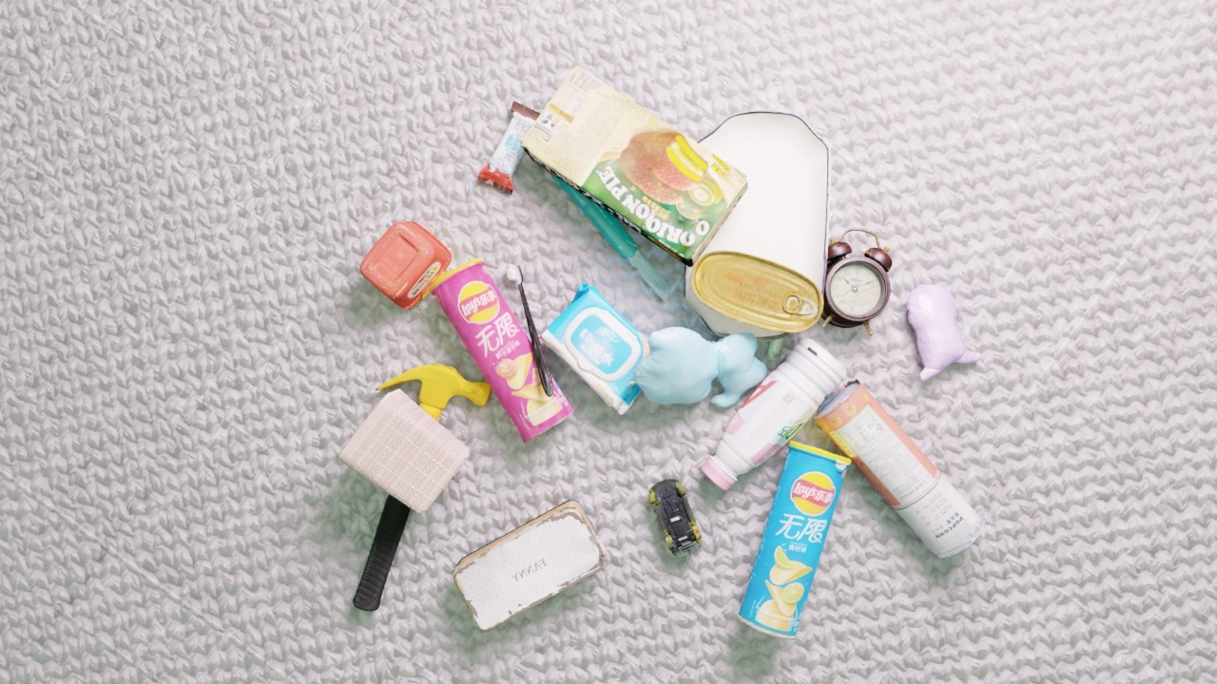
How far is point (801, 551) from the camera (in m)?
0.951
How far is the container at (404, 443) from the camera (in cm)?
96.9
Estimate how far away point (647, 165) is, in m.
0.956
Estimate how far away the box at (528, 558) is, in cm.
101.2
